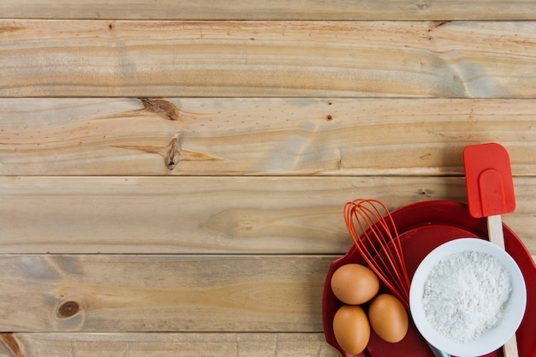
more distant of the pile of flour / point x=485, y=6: point x=485, y=6
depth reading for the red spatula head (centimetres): 78.3
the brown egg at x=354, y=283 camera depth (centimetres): 75.0
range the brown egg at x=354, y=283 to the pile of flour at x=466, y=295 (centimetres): 12.6
